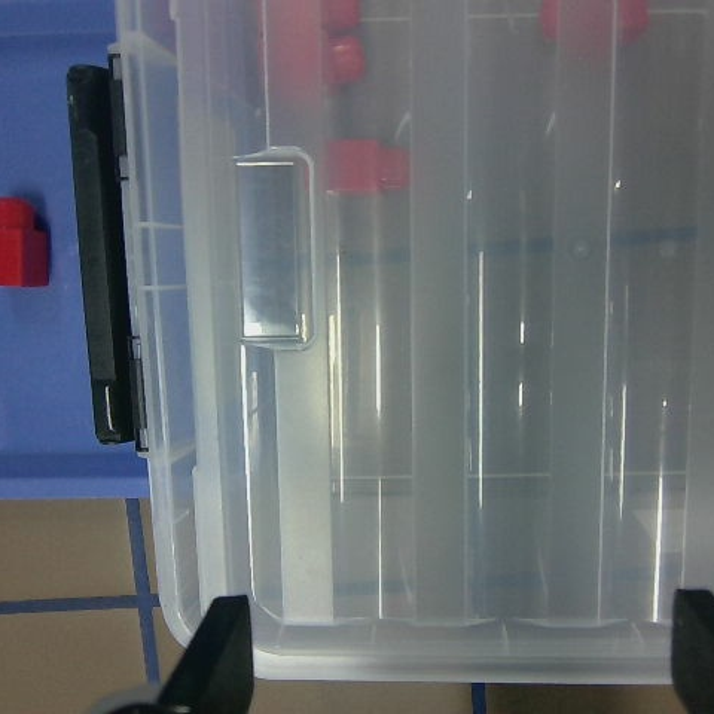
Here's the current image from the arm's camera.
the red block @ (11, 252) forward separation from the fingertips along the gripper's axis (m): 0.295
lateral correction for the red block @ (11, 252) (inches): 10.6 to the left
